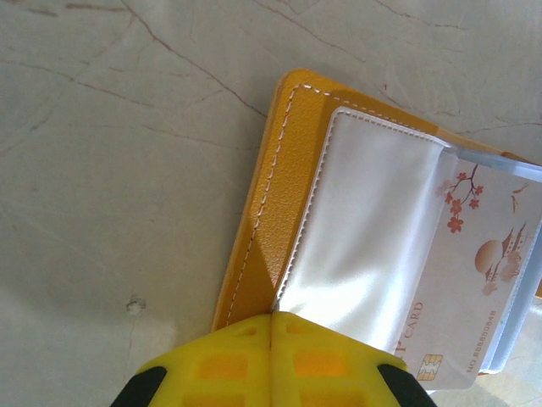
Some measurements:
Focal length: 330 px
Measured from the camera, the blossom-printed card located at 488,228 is 115 millimeters away.
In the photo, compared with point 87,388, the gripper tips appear higher.
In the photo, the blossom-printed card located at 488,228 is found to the right of the gripper.
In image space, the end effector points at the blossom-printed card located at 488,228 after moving up.
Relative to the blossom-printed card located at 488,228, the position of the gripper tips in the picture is lower.
